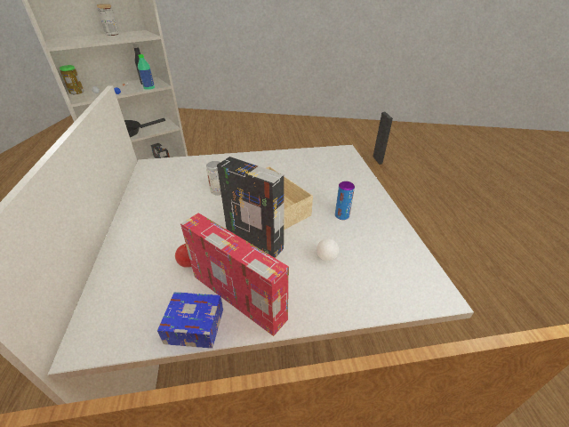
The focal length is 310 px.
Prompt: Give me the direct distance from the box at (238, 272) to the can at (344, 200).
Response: 0.491 meters

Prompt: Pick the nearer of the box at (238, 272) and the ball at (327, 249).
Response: the box

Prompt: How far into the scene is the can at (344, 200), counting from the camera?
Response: 1.047 meters

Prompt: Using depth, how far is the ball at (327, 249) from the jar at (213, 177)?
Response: 0.520 meters

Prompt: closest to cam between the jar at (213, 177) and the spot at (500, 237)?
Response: the jar at (213, 177)

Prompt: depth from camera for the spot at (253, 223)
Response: 0.913 meters

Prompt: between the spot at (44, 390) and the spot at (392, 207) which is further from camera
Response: the spot at (392, 207)

